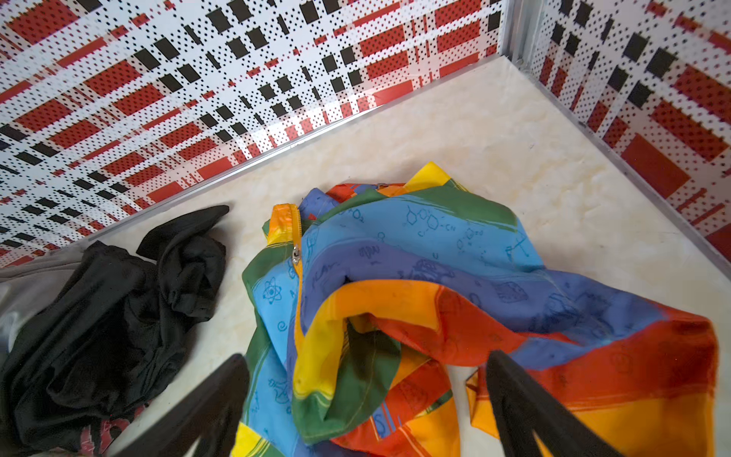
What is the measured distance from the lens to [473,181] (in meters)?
0.313

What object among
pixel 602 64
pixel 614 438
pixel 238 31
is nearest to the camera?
pixel 614 438

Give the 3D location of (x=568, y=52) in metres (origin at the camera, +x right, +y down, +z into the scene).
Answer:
(0.269, -0.216, 0.346)

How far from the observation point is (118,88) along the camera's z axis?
0.355m

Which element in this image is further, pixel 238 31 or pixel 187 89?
pixel 187 89

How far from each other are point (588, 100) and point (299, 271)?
1.370ft

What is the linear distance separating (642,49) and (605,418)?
1.063ft

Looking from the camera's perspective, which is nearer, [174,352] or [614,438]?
[614,438]

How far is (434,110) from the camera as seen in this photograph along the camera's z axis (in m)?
0.385

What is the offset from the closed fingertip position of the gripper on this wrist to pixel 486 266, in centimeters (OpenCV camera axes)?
(9.1, -2.0, 10.4)

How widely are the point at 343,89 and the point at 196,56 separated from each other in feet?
0.691

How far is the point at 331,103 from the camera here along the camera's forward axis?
45.1cm

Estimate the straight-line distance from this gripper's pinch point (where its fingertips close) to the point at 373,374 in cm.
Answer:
9.7

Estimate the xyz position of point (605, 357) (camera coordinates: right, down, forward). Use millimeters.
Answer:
(164, 87, 178)

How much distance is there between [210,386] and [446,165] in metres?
0.318

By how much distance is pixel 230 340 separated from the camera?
30.8 cm

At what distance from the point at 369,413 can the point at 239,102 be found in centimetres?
44.2

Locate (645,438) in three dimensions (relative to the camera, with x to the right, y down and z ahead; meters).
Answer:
(0.171, 0.124, 0.158)

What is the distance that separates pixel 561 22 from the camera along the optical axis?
0.341m

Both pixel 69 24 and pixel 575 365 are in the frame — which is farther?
pixel 69 24

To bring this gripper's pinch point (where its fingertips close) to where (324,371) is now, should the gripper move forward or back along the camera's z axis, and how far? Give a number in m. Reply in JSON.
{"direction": "forward", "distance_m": 0.048}

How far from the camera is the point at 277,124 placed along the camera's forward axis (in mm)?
463

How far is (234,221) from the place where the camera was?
39.7cm

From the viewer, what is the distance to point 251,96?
411mm

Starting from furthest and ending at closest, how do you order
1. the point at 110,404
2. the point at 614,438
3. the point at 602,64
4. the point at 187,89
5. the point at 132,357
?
1. the point at 187,89
2. the point at 602,64
3. the point at 132,357
4. the point at 110,404
5. the point at 614,438

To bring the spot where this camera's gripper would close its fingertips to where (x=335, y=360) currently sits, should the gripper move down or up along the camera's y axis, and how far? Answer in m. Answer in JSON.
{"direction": "down", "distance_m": 0.022}

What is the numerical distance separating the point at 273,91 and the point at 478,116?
1.042 ft
